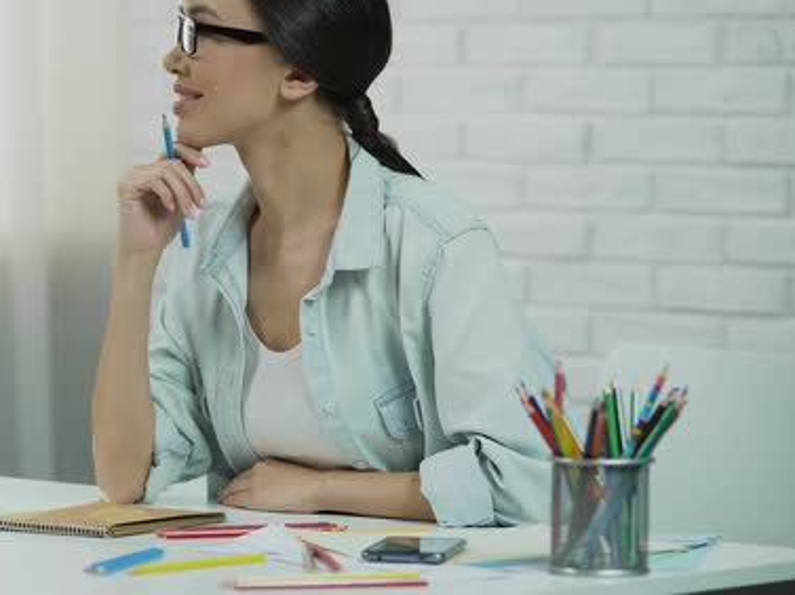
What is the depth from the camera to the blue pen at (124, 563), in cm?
314.9
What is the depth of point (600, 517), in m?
3.08
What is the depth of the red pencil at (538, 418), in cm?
310.7
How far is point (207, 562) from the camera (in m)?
3.17
